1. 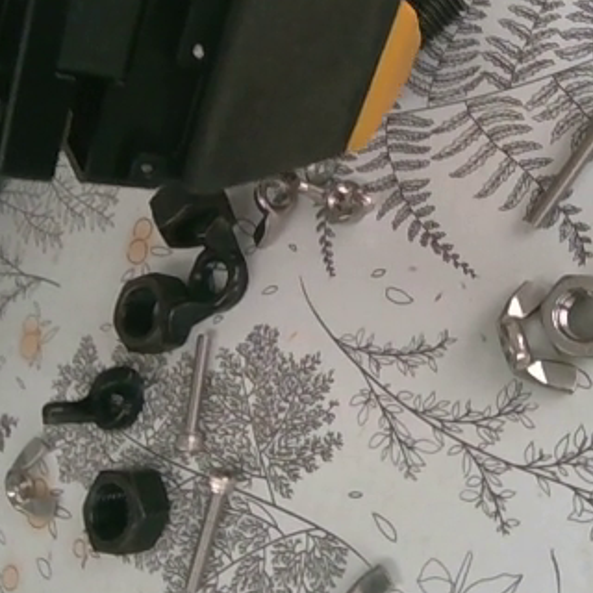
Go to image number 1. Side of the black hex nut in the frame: left.
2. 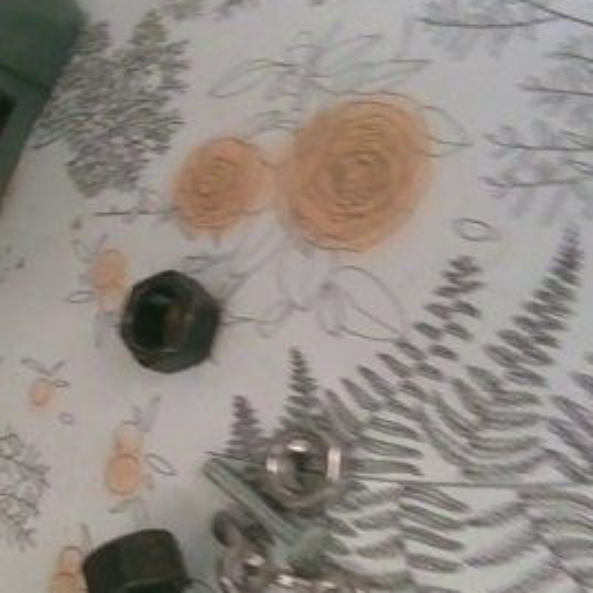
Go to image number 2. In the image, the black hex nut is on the left.
